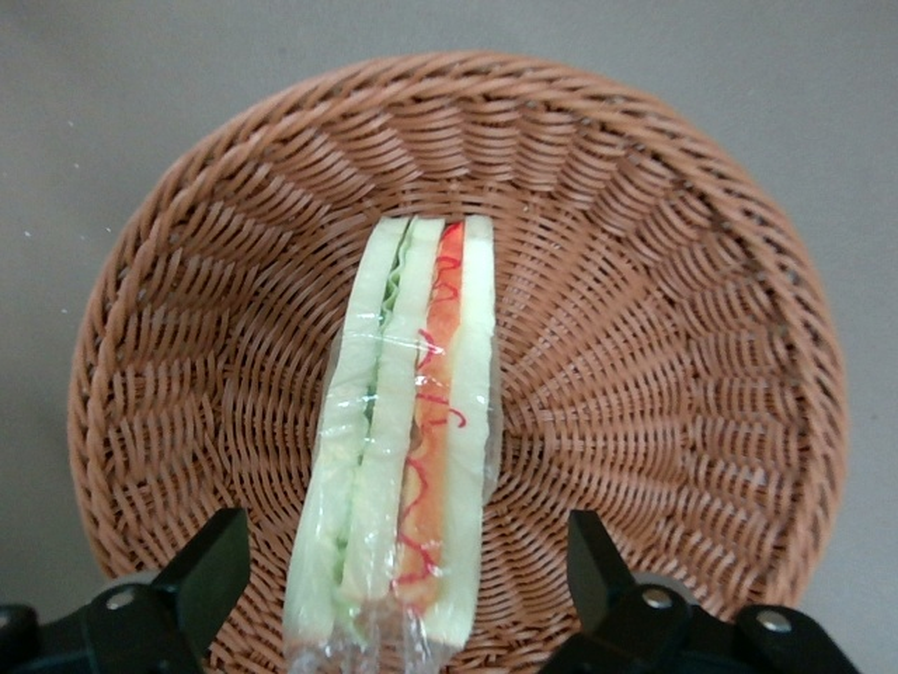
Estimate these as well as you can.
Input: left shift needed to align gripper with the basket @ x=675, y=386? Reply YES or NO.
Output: NO
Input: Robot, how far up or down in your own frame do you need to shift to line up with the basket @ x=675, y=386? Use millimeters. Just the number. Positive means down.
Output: -19
